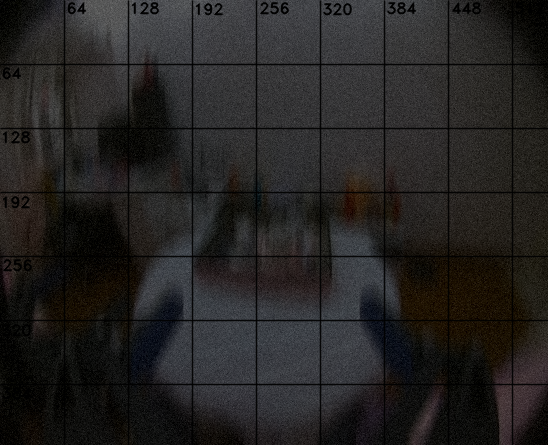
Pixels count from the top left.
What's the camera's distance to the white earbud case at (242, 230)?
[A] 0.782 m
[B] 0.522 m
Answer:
B
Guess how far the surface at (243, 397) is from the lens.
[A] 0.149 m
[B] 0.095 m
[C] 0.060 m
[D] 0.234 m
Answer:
D
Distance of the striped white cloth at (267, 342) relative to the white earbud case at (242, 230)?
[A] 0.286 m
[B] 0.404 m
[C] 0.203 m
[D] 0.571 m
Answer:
A
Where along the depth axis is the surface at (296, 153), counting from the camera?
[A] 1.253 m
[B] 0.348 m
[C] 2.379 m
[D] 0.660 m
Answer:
A
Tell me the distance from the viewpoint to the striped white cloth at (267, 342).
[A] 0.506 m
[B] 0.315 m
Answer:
B
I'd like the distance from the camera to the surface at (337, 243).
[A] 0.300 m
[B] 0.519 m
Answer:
B
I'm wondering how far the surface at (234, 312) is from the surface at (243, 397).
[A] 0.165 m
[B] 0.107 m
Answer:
A
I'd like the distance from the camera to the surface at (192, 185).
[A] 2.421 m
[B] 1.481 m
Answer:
B
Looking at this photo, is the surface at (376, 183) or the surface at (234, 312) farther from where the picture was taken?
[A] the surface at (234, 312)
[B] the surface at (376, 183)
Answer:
B
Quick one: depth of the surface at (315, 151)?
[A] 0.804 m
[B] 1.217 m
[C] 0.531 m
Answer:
B
